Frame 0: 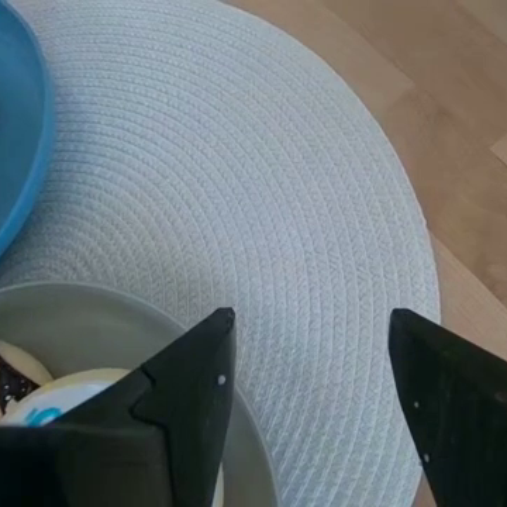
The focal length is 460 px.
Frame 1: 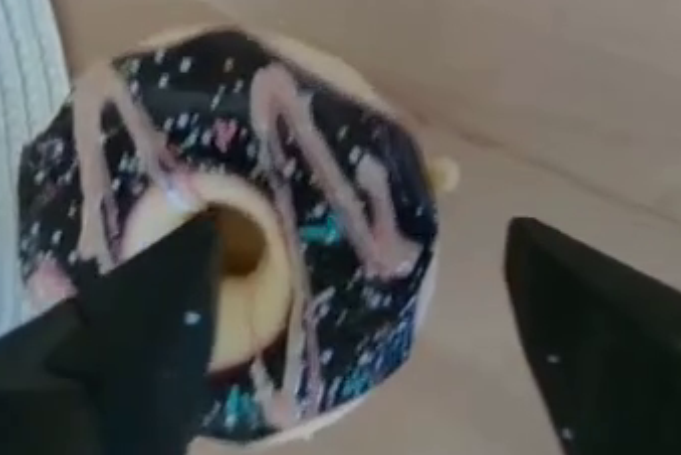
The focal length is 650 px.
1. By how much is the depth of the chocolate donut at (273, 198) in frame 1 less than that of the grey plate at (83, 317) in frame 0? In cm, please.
10.2 cm
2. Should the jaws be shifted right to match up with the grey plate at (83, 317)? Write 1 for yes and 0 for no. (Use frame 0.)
0
